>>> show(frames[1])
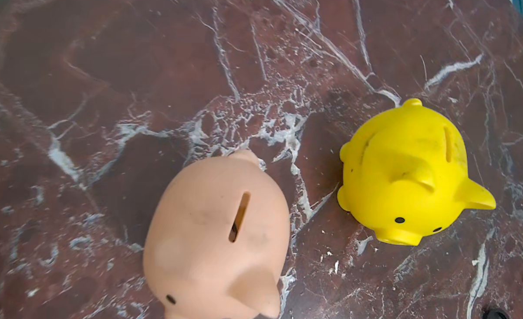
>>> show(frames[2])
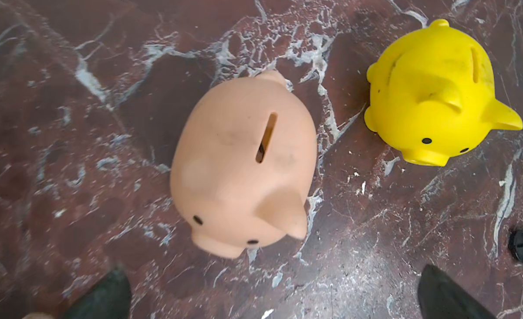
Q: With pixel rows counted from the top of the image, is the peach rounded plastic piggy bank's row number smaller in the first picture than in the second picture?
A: No
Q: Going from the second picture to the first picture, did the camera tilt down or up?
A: Up
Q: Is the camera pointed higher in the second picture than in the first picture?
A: No
